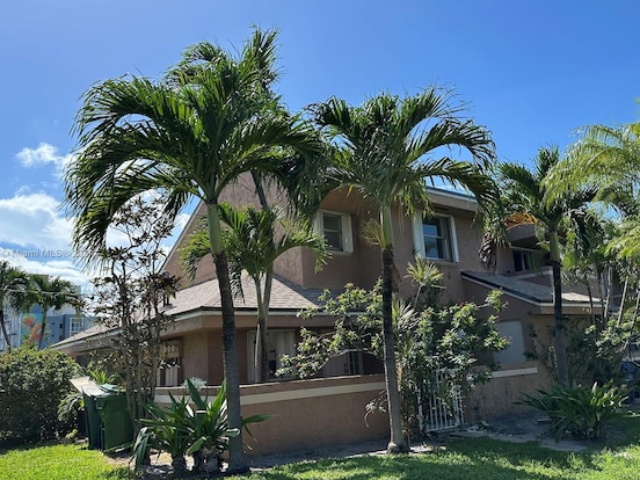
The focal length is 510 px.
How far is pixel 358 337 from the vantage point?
11.0m

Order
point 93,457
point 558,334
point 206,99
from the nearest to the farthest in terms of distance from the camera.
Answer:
point 206,99 < point 93,457 < point 558,334

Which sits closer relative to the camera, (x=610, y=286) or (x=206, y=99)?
(x=206, y=99)

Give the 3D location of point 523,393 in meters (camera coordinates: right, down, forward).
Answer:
(5.07, 3.83, 12.72)

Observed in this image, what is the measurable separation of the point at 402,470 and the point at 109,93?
6.71 metres

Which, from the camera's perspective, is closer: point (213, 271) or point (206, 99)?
point (206, 99)

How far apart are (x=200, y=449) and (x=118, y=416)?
328cm

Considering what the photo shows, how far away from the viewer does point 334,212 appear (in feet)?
55.3

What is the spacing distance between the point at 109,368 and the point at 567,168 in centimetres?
1038

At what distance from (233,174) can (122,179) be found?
5.84 ft

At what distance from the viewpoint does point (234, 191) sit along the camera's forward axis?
18.7 metres

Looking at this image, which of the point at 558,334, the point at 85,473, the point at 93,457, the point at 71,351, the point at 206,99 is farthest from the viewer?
the point at 71,351

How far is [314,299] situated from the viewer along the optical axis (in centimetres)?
1447

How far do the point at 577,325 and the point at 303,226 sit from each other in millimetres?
11082

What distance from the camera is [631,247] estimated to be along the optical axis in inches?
594

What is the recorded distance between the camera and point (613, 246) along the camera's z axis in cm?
1529

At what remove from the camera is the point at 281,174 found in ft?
28.4

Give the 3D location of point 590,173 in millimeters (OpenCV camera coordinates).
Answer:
(5710, -1403, 10902)

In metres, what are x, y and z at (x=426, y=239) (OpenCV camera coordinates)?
(3.65, -0.02, 17.70)

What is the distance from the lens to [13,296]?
27114 mm

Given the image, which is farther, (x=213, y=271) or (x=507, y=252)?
(x=507, y=252)

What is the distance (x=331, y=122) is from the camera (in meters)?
9.12

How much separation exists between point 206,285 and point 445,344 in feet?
30.3
